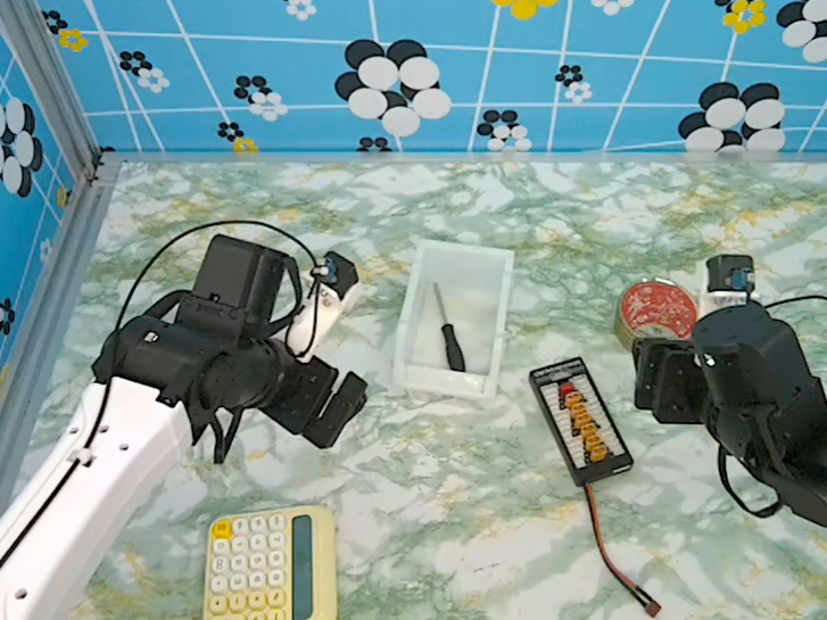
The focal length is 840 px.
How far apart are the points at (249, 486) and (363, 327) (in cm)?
23.6
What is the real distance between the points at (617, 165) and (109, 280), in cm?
72.1
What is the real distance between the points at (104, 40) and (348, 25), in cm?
32.8
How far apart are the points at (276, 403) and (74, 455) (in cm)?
22.7
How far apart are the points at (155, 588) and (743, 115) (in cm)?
97.3
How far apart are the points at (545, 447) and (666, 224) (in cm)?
38.1
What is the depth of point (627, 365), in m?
1.01
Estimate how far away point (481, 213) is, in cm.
116.5
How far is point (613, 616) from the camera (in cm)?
83.0
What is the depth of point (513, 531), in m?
0.88
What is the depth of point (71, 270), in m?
1.13
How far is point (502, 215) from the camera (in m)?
1.16
